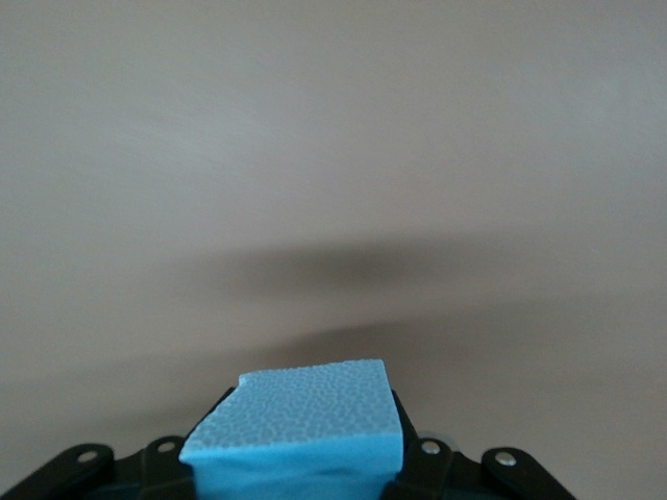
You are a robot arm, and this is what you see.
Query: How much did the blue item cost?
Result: I can't tell its price from a photo.
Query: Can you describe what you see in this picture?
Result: A light blue, foam-like block with a textured top sits between black gripper parts, in front of a plain greyish surface with soft shadows.
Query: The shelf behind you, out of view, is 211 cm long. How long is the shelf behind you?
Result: 211 cm long.
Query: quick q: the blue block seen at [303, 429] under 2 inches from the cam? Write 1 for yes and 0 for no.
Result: 0
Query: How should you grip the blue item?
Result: Use a gentle, even grip, since it looks like foam that could dent.
